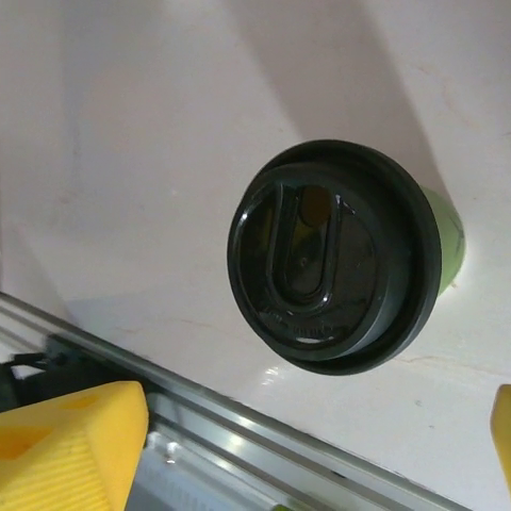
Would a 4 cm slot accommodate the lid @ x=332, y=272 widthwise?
nope
